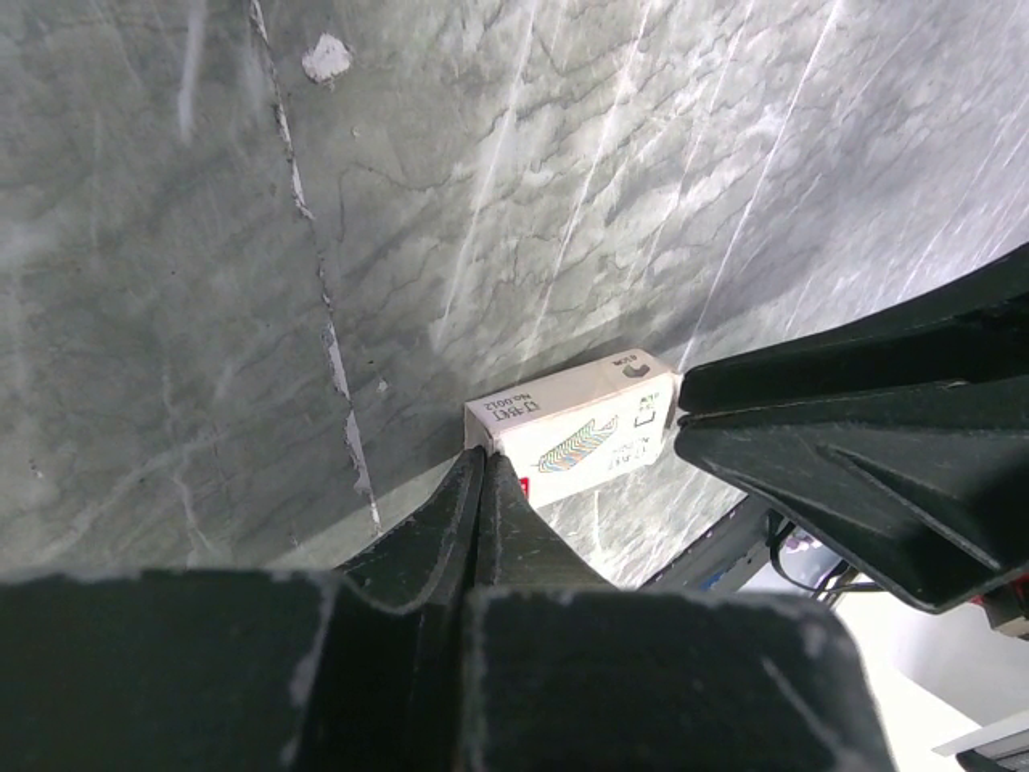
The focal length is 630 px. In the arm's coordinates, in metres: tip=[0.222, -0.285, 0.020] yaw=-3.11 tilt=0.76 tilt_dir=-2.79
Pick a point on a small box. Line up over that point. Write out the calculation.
Small box: pixel (576, 427)
Spot straight below the gripper: (460, 442)
Offset right in the image ≈ 0.022 m
Offset up in the image ≈ 0.003 m
Image right, in the arm's axes = (cos(yaw), sin(yaw)) = (cos(-3.11), sin(-3.11)) = (-1.000, -0.032)
Image up, in the arm's axes = (-sin(yaw), cos(yaw)) = (0.032, -1.000)
Move = offset right · image right + offset up · image up = 0.022 · (-1.000, -0.032) + 0.003 · (0.032, -1.000) = (-0.022, -0.004) m
New position = tip + move = (0.222, -0.285) + (-0.022, -0.004) = (0.200, -0.289) m
Length of the move = √((-0.022)² + (-0.004)²) = 0.022 m
Already lined up (within 0.02 m)? 0.022 ≥ 0.02, so no
